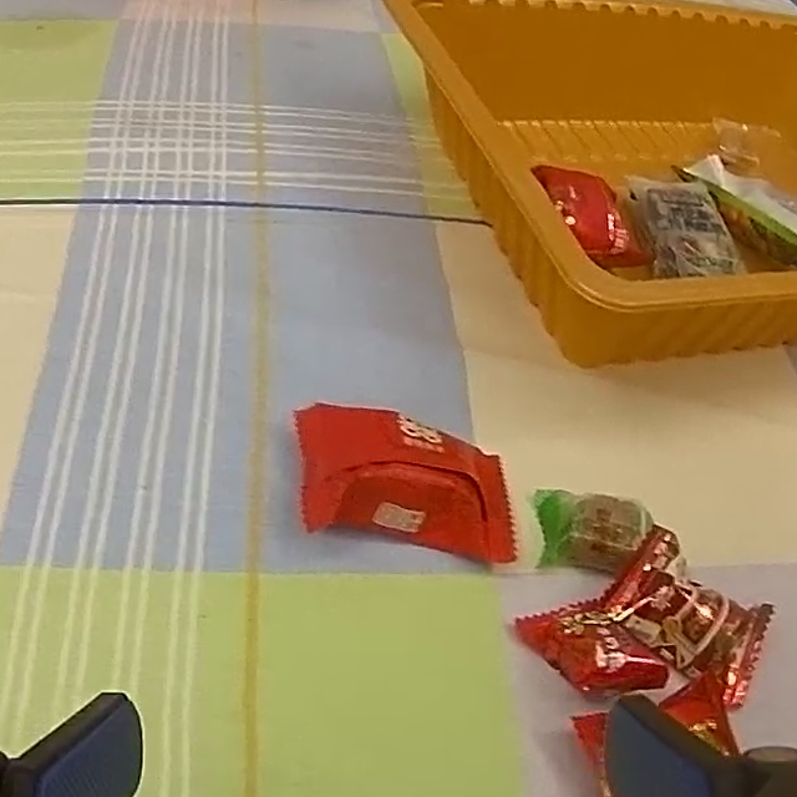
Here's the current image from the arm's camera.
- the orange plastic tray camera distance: 42.6 cm
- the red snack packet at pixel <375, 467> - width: 3.4 cm
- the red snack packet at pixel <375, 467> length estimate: 6.5 cm
